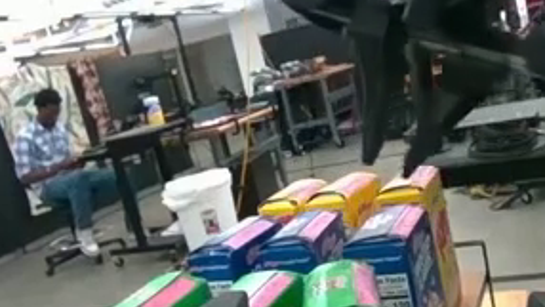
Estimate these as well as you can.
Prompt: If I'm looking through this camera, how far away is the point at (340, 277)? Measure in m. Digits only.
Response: 0.31

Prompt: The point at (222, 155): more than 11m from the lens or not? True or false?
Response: false

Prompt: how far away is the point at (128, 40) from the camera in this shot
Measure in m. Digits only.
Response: 5.47

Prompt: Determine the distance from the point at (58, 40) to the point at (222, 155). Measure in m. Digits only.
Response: 1.79

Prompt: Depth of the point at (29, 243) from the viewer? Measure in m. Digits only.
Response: 5.68

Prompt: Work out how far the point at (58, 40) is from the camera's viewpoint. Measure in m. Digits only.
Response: 5.57

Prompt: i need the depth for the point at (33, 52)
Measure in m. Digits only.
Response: 5.58

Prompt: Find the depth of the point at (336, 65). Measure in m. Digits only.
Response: 5.37

